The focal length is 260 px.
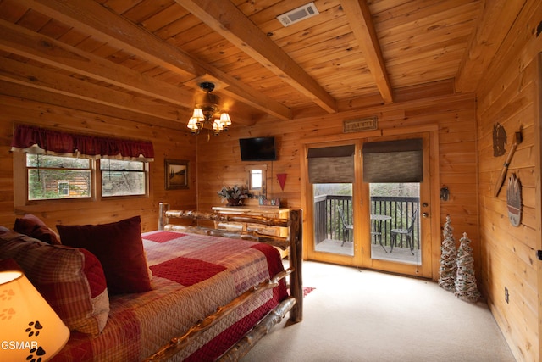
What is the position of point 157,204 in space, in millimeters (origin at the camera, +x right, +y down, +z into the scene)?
(-2109, 439, 4816)

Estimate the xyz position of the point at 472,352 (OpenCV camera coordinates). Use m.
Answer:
(1.57, 1.34, 2.03)

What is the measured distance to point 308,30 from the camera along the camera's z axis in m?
2.09

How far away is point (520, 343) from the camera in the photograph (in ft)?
6.17

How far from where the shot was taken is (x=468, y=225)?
321 centimetres

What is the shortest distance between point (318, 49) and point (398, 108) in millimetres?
1790

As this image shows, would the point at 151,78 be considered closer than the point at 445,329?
No

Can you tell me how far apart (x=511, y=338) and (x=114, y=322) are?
9.20 ft

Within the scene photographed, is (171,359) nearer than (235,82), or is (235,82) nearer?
(171,359)

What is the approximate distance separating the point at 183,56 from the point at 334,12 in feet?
4.40

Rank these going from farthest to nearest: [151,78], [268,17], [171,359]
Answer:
1. [151,78]
2. [268,17]
3. [171,359]

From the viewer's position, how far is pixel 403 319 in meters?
2.51

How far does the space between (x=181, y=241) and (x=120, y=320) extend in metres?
1.41

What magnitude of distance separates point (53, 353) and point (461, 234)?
154 inches

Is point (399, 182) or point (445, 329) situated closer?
point (445, 329)

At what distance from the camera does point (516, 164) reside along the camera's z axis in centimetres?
190

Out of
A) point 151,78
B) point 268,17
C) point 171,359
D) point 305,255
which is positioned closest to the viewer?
point 171,359

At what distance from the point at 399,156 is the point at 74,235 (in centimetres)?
356

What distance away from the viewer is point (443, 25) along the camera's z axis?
2053 millimetres

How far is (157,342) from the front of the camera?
1.32 m

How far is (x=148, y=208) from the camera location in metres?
4.69

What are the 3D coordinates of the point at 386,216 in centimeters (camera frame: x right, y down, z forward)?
(169, 52, 379)

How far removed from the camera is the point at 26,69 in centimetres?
256
